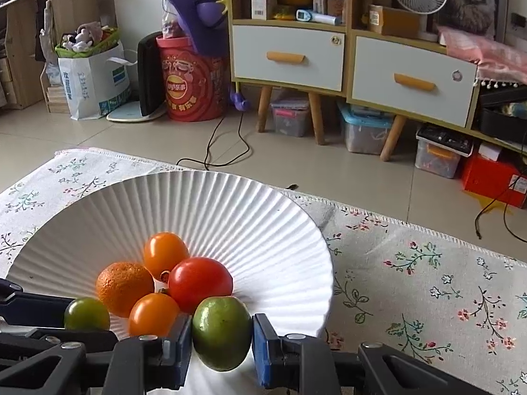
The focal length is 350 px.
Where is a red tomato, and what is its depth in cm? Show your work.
Location: (199, 278)
Endpoints: (170, 295), (226, 268)
Apparent span = √((226 - 170)² + (295 - 268)²) = 62 px
True span ≈ 3.6 cm
Depth = focal length × true span / apparent span = 350 × 3.6 / 62 = 20.3 cm
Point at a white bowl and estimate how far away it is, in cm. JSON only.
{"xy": [230, 219], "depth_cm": 26.0}
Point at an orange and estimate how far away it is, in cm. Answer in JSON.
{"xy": [123, 285], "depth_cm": 20.2}
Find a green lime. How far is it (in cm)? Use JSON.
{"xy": [86, 315], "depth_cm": 17.4}
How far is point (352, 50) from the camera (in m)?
0.837
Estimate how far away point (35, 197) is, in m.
0.358
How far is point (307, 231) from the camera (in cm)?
22.1
